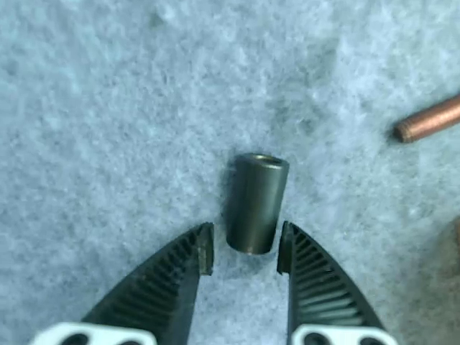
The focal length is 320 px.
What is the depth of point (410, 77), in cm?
11.9
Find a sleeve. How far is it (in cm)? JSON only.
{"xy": [256, 203], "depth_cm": 11.4}
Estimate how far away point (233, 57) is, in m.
0.111
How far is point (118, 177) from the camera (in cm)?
11.9
